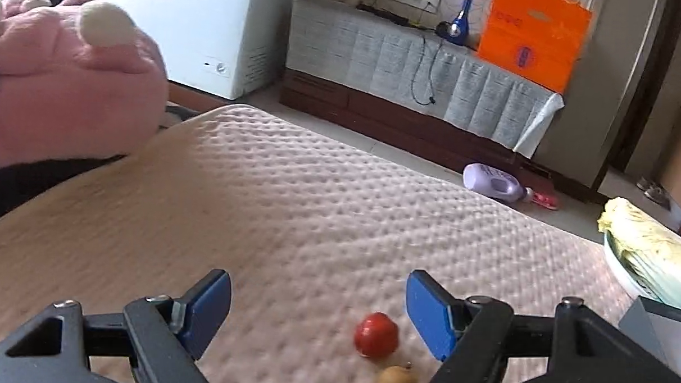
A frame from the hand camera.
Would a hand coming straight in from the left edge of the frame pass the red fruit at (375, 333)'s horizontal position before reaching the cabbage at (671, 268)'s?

yes

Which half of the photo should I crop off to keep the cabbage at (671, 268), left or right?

left

